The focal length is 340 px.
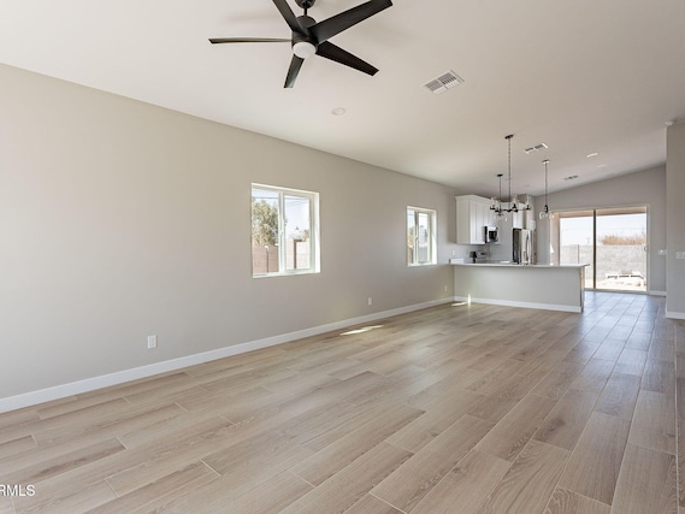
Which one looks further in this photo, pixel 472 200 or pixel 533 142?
pixel 472 200

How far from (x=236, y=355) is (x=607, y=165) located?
8869mm

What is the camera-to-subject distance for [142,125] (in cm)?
338

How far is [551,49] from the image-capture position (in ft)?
10.3

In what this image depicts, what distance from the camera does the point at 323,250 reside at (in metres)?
5.20

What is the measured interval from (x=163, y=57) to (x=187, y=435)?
9.50 ft

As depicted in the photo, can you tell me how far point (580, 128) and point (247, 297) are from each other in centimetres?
547

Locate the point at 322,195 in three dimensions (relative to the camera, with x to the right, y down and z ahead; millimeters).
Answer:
(-319, -928, 5189)

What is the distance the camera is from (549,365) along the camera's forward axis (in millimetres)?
3687

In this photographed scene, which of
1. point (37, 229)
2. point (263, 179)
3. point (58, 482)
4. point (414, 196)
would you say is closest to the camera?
point (58, 482)

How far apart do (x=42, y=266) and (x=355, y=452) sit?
9.70 feet

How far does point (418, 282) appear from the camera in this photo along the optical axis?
23.6 ft

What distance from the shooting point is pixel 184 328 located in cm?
369

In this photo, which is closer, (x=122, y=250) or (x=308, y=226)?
(x=122, y=250)

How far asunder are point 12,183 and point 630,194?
39.6 ft

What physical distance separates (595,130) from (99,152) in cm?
670

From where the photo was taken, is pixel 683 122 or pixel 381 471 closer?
pixel 381 471

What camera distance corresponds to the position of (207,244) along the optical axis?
3.87 meters

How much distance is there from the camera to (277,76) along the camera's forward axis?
10.3 feet

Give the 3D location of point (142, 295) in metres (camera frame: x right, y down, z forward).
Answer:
(-2.01, 0.39, 3.39)

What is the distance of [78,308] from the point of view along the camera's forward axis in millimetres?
3026

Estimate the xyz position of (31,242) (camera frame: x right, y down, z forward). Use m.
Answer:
(-2.60, -0.12, 2.80)

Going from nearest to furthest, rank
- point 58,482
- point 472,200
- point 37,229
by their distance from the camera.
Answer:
point 58,482, point 37,229, point 472,200
